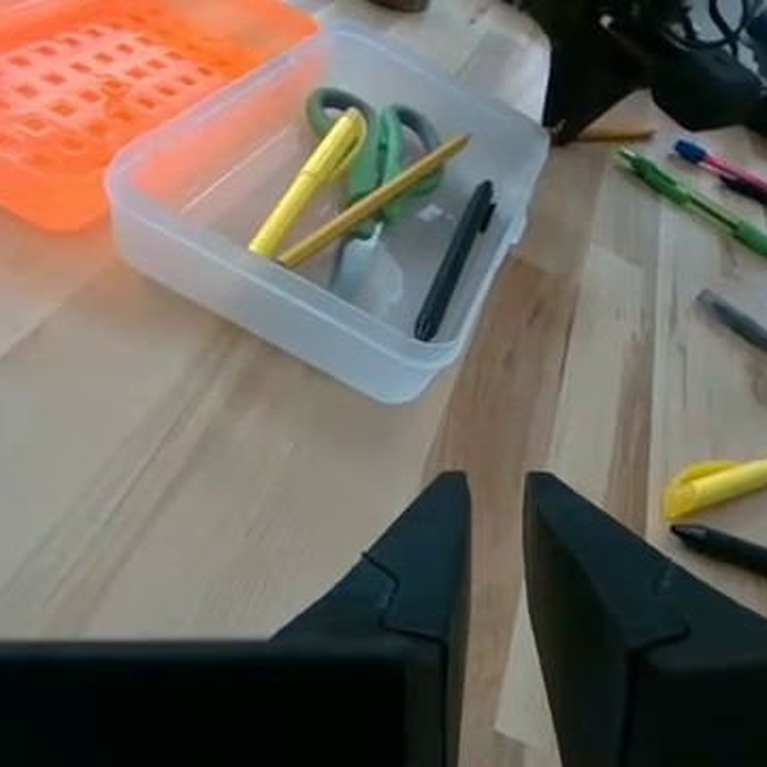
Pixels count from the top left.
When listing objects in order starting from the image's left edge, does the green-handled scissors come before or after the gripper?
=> before
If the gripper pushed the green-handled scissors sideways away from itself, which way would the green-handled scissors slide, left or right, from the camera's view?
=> left
